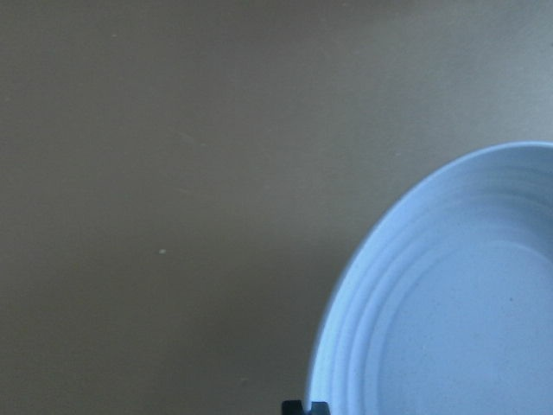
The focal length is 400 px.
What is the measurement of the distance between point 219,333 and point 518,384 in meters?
0.16

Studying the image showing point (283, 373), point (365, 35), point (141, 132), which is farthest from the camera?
point (365, 35)

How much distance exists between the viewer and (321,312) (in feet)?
0.86

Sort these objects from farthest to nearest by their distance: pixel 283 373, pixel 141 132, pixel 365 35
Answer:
pixel 365 35, pixel 283 373, pixel 141 132

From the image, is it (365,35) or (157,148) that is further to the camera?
(365,35)

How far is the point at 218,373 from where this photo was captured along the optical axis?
0.24 metres

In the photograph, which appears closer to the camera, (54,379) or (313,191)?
(54,379)

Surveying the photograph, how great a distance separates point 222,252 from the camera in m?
0.24

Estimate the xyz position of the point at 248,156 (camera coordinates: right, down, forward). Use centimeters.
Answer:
(-1.8, -3.3, 24.8)

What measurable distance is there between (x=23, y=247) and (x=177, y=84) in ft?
0.40

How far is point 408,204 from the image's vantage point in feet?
0.58

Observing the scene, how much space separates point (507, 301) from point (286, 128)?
156 mm

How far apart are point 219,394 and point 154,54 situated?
8.04 inches

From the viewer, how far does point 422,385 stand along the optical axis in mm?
189

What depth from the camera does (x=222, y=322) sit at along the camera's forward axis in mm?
243

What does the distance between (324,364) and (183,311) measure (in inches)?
3.82

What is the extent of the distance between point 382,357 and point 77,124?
0.20m

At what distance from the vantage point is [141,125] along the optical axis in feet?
0.75

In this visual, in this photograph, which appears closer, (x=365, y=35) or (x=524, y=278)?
(x=524, y=278)

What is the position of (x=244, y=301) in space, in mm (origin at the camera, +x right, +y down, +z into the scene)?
(-20, 56, 247)

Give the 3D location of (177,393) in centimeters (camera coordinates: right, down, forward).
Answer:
(-5.8, 10.7, 23.4)

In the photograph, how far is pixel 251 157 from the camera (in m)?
0.25

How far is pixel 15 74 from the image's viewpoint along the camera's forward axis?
0.20 m
